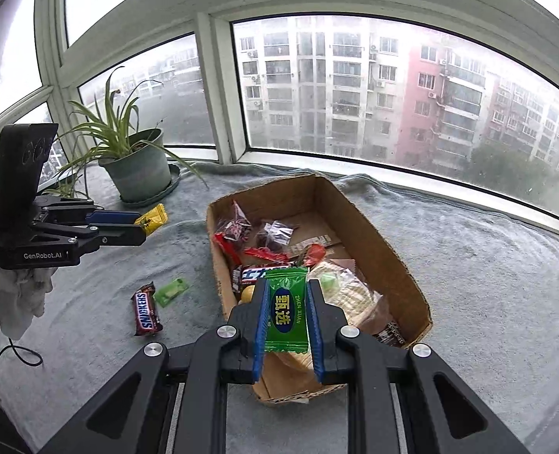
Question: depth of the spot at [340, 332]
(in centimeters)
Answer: It's roughly 7.6 cm from the lens.

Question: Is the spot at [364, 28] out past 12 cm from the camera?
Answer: Yep.

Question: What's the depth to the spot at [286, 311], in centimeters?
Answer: It's about 11.3 cm away.

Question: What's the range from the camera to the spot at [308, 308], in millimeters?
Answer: Its depth is about 101 mm.

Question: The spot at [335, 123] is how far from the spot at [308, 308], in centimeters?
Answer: Approximately 38.6 cm.

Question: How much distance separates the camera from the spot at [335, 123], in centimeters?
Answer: Maybe 40.1 cm.

